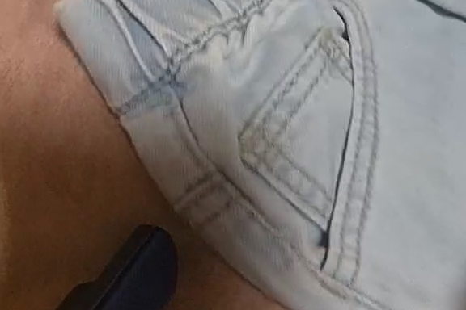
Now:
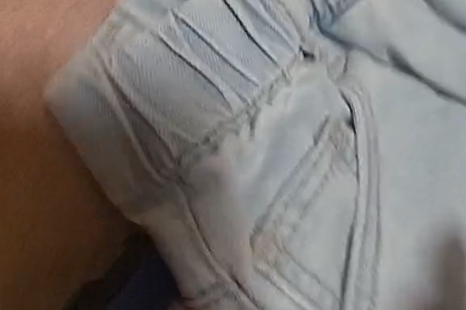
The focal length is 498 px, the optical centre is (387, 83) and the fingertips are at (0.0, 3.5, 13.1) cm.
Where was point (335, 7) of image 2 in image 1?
out of view
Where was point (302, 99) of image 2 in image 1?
[294, 12]
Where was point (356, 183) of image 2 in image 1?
[351, 90]
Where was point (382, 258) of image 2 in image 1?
[377, 161]
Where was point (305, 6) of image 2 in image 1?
out of view
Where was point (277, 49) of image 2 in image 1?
out of view
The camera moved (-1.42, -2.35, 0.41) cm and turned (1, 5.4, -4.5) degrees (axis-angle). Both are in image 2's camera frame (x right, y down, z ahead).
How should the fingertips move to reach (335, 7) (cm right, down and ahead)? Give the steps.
Match in image 1: out of view, so can't triangulate
Depth by eye ≈ 13.9 cm
Right of the camera = (x - centre x) · depth / focal length = (335 - 387) · 13.9 / 498 = -1.5 cm
Down from the camera = (y - centre y) · depth / focal length = (7 - 83) · 13.9 / 498 = -2.1 cm
Offset = (right, down, depth) - fingertips = (-1.5, -2.1, 13.9) - (0.0, 3.5, 13.1) = (-1.5, -5.6, 0.8) cm
Would the fingertips close on that exact spot? no
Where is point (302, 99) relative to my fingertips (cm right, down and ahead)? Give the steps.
Match in image 1: (294, 12)
Lens distortion: small
Without the rotation = (294, 12) rotated by (-1, -5.4, 4.5) degrees = (250, 10)
Shift in y = 10 - 99 = -89 px
Pixels from centre = 10 - 83 = -73 px
Depth = (focal length · move down - pixels from centre · move ahead) / shift = (498 · (-2.35) - (-73) · 0.41) / (-89) = (-1170.3 - (-29.93)) / (-89) = -1140.37 / (-89) = 12.8 cm
Right of the camera = (x - centre x) · depth / focal length = (302 - 387) · 12.8 / 498 = -2.2 cm
Down from the camera = (y - centre y) · depth / focal length = (99 - 83) · 12.8 / 498 = 0.4 cm
Offset = (right, down, depth) - fingertips = (-2.2, 0.4, 12.8) - (0.0, 3.5, 13.1) = (-2.2, -3.1, -0.3) cm
Would the fingertips close on that exact spot? no
